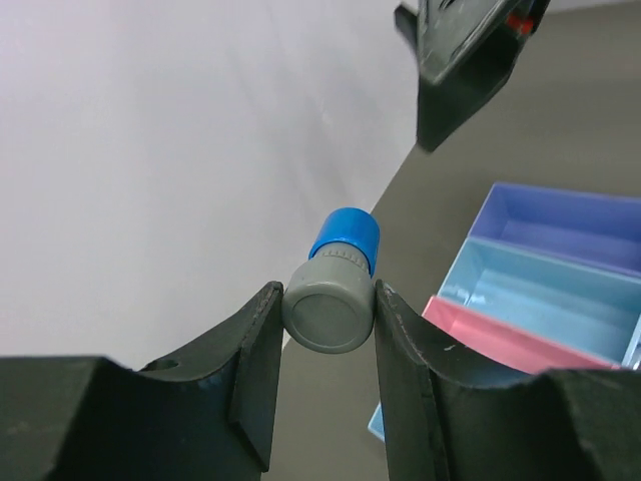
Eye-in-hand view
Exceeds 4.1 cm in width: the grey-capped blue bottle? No.
Camera distance of the grey-capped blue bottle in centimeters? Answer in a sentence. I'd say 12.8 cm.
